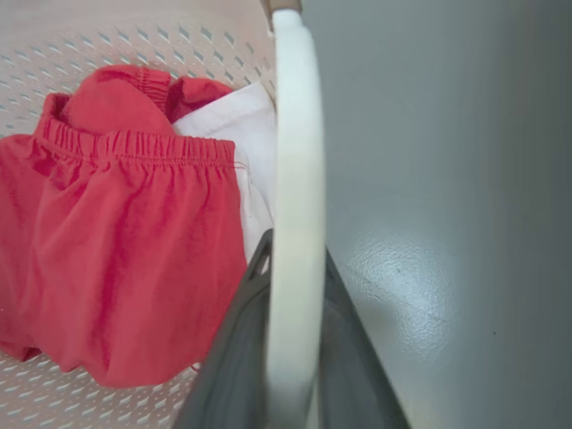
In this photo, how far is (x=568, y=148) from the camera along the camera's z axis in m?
0.166

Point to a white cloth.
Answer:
(238,131)

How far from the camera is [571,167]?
0.539 ft

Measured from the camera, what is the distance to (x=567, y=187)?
0.165 metres

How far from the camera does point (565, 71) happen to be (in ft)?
0.558

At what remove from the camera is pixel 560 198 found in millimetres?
166
